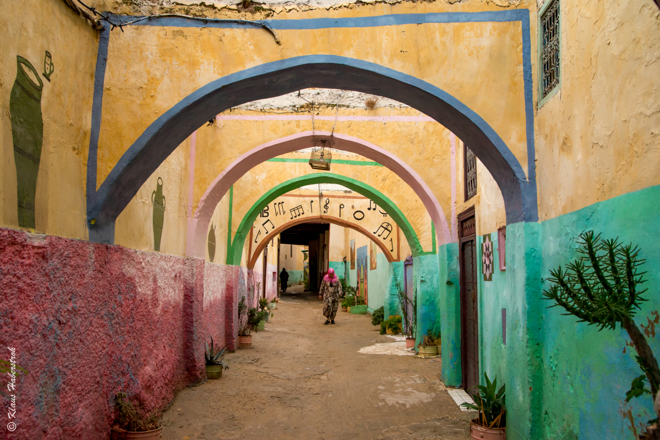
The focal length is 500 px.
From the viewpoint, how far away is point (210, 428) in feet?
15.5

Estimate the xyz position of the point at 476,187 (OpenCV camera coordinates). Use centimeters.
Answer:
(170, -37, 576)

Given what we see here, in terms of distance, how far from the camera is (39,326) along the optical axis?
9.01ft

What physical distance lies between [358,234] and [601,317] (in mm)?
17904

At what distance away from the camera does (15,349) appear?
2.51m

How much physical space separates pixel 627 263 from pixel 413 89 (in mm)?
2495

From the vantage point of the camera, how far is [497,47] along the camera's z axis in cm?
388

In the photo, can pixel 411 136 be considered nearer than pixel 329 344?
Yes

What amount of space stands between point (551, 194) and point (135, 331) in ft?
11.6

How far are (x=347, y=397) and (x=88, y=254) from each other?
12.4 ft

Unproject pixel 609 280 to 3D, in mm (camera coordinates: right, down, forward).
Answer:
(1401, 303, 2492)

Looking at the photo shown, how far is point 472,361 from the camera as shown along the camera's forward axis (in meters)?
6.09

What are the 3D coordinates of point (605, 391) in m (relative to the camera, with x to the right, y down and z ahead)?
(1.42, 0.89, 2.57)

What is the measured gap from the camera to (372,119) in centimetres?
759

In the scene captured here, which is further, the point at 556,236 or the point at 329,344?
the point at 329,344

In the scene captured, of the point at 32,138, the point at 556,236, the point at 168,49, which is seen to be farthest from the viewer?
the point at 168,49

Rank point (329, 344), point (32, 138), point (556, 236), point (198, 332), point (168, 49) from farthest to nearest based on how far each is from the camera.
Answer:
point (329, 344) > point (198, 332) > point (168, 49) > point (556, 236) > point (32, 138)

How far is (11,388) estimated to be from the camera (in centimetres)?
246

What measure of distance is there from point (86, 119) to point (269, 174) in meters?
6.00

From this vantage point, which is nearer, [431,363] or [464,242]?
[464,242]

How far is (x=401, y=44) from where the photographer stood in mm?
3910

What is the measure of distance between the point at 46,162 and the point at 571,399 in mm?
3406

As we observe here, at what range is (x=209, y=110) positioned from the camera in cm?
409
